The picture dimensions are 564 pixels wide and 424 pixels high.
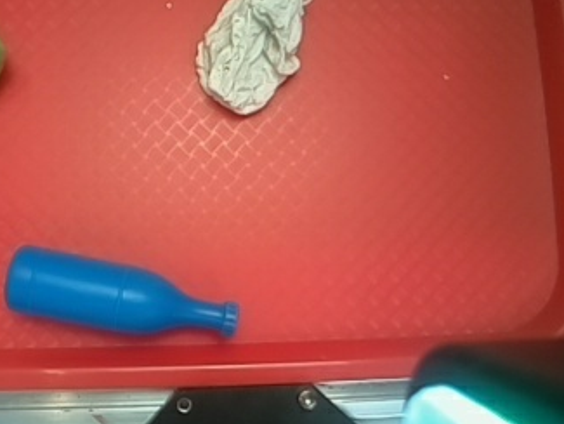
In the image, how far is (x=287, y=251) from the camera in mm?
302

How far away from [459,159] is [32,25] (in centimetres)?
24.2

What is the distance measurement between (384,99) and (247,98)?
0.245 ft

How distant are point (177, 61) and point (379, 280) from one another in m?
0.158

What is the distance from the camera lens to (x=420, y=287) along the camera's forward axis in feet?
1.020

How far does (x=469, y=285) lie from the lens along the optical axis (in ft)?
1.033

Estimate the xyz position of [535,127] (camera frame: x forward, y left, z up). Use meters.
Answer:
(0.331, -0.139, 0.046)

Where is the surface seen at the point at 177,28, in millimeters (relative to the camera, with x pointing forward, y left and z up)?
(307, 55, 99)

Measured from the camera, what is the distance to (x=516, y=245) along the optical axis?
0.321 m

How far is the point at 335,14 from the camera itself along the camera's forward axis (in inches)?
12.61

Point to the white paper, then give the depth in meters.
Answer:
(257, 35), 0.305 meters

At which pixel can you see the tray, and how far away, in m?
(439, 183), 0.319 m

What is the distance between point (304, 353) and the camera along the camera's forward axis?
29.1cm

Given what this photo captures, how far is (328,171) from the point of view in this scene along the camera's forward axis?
0.310 meters

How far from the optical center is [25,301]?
0.858 ft

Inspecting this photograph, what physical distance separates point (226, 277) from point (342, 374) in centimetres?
7.5
